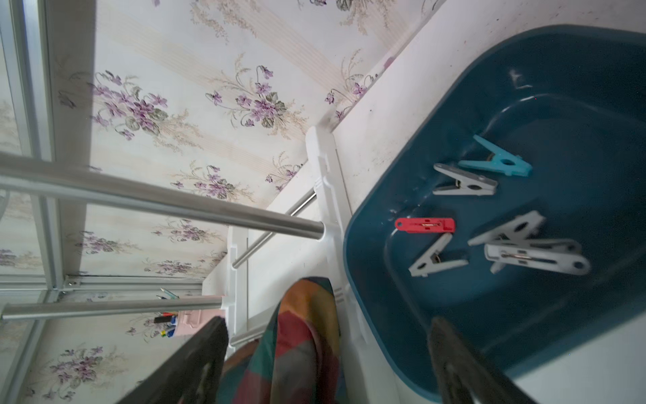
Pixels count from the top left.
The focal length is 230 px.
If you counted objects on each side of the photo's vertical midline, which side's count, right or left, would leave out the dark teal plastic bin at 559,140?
left
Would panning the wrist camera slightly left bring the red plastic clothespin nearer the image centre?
no
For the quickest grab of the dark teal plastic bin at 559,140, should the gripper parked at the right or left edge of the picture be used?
right
